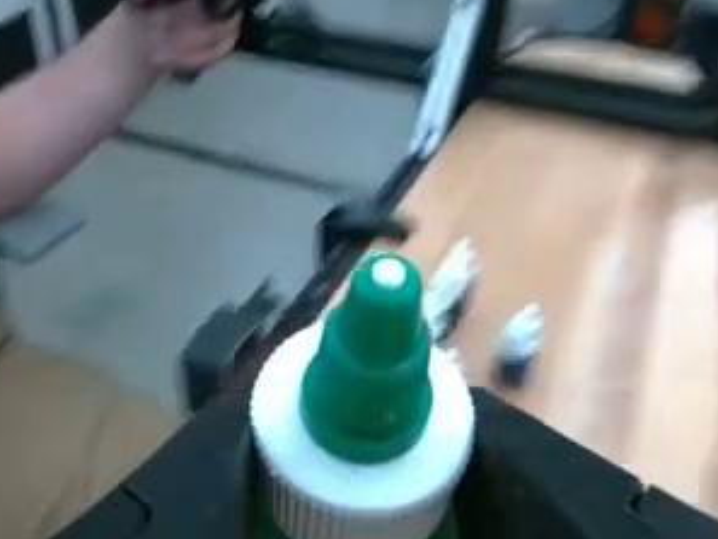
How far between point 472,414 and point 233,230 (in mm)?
1871

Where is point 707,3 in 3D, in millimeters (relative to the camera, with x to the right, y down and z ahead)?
(883, -680, 2119)

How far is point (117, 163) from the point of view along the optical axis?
86.05 inches

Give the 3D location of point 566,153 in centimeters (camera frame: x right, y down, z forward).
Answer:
(16.6, -9.4, 65.9)

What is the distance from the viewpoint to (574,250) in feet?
1.801

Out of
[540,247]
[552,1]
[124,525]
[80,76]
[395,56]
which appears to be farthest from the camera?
[552,1]

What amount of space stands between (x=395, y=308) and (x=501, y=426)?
0.027 metres

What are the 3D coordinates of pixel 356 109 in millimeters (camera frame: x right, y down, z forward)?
(-14, -499, 2489)

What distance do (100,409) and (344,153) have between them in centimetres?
165.9

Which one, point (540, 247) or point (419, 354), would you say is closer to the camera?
point (419, 354)

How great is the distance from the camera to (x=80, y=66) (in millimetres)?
705

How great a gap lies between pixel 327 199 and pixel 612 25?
1.229m

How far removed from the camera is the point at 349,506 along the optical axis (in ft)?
0.279

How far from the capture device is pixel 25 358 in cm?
71.5

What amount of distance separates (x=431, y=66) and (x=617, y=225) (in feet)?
0.830

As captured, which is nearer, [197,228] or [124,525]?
[124,525]

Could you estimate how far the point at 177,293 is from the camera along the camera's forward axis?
1.725 m

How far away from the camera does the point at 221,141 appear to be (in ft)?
7.570

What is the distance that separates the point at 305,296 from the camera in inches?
19.40

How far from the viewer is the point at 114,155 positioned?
87.56 inches

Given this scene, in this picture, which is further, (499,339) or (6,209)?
(6,209)

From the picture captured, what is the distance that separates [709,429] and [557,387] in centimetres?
7.7

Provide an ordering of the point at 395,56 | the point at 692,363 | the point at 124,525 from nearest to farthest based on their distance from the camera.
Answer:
1. the point at 124,525
2. the point at 692,363
3. the point at 395,56
